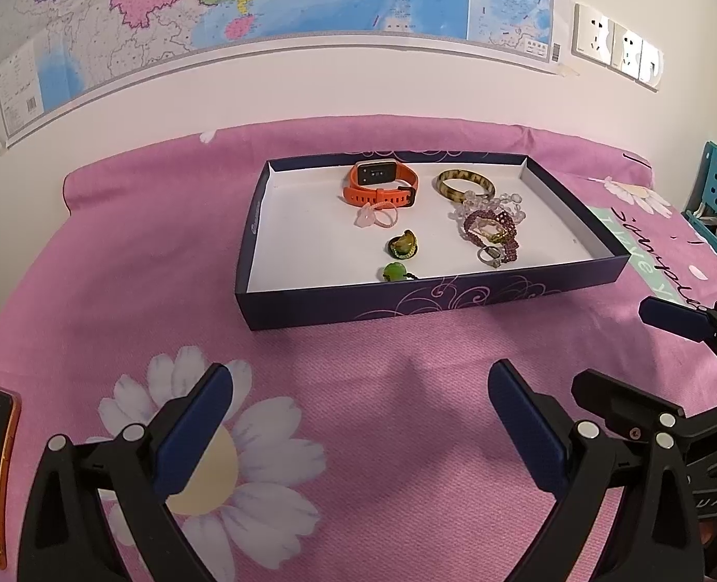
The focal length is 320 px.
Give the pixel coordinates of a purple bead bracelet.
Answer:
[491, 230]

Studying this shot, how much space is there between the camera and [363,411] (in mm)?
152

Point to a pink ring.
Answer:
(378, 214)

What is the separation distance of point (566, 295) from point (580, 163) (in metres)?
0.35

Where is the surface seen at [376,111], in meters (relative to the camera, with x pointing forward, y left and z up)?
(0.357, -0.023, 0.227)

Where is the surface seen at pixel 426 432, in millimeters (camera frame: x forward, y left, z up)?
(143, -33, -70)

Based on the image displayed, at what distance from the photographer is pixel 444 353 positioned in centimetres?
17.6

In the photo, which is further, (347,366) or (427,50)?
(427,50)

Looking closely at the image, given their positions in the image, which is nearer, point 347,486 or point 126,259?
point 347,486

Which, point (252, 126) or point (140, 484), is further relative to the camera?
point (252, 126)

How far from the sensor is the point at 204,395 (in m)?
0.08

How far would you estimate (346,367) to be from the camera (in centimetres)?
17.0

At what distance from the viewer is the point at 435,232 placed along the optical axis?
0.826 feet

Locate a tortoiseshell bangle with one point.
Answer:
(463, 184)

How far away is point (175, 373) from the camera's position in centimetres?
16.1

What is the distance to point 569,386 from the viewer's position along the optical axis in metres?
0.15

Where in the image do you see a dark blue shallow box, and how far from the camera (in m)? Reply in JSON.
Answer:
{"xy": [439, 299], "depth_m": 0.186}

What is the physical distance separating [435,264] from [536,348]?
94 mm

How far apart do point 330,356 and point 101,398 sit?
0.15 meters

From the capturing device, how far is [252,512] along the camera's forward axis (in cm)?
11.3

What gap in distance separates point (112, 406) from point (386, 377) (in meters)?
0.17

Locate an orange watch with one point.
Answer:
(379,184)
